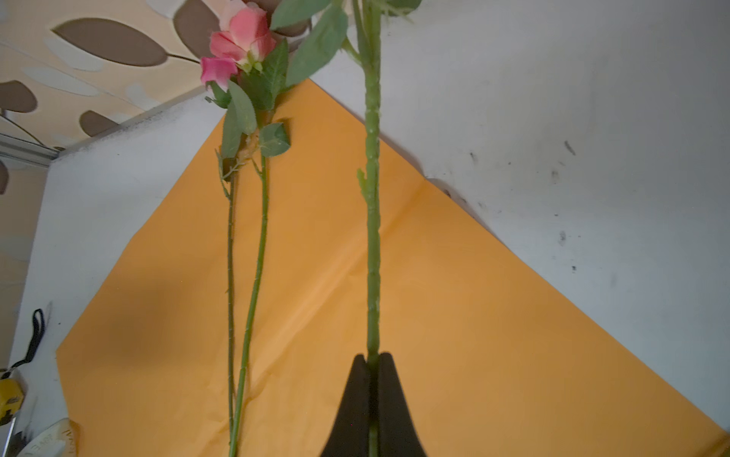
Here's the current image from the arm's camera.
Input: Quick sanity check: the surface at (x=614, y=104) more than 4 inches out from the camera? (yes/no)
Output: Yes.
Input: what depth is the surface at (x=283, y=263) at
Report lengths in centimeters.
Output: Looks like 27.7 centimeters.
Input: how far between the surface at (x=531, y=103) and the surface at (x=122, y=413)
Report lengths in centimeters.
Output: That's roughly 57.0 centimeters.
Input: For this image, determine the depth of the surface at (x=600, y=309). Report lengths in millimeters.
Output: Somewhere near 178 millimeters.
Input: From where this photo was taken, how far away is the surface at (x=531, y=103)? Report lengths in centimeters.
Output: The camera is 21.9 centimeters from the surface at (x=531, y=103).
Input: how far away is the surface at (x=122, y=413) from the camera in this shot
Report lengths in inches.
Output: The depth is 12.8 inches.
